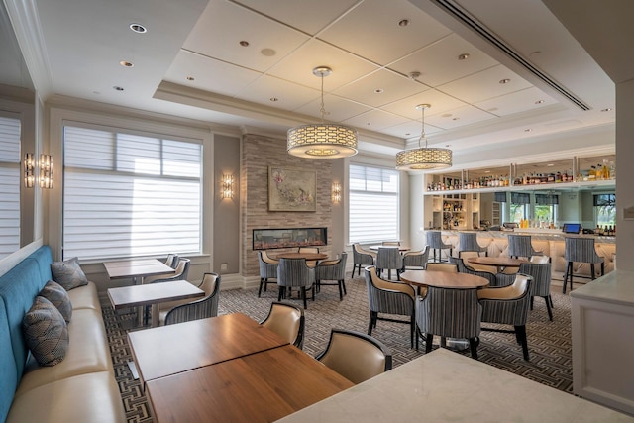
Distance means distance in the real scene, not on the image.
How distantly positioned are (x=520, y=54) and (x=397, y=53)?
1310mm

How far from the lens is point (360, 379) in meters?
1.71

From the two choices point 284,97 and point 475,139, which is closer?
point 284,97

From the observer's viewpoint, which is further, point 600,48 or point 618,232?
point 618,232

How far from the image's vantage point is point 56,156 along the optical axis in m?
4.99

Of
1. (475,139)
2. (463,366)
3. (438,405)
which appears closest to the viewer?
(438,405)

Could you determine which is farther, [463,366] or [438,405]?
[463,366]

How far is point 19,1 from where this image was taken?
106 inches

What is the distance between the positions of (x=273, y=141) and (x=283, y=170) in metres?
0.65

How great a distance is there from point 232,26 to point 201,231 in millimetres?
3976

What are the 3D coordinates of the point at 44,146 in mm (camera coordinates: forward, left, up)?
(4836, 3964, 950)

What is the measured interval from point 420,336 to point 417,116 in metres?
4.25

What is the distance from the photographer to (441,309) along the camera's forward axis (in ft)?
10.2

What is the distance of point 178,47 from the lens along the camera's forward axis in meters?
3.39

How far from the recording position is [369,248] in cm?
812

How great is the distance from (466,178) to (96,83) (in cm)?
821

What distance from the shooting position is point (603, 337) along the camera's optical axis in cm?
236

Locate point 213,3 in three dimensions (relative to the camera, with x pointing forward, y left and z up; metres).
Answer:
(3.05, 0.95, 1.91)

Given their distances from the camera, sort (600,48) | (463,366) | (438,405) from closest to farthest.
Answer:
(438,405) → (463,366) → (600,48)

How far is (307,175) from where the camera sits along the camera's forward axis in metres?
7.50

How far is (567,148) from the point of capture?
6766mm

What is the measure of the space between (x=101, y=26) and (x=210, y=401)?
10.9ft

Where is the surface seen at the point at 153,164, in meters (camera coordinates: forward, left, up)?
(5.94, 2.92, 0.83)
